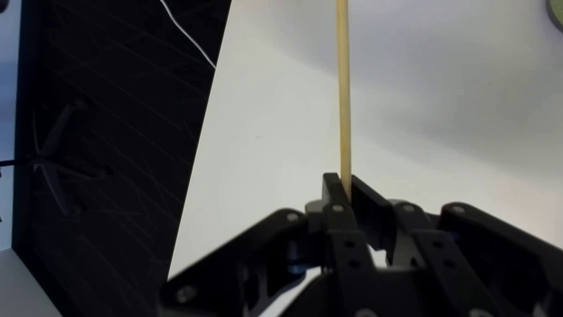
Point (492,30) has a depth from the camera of 176 mm.
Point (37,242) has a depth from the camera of 2492 mm.
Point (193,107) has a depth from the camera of 1323 mm.
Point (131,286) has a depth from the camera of 1882 mm.
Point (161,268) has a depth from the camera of 1693 mm.
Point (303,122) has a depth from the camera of 244 mm.
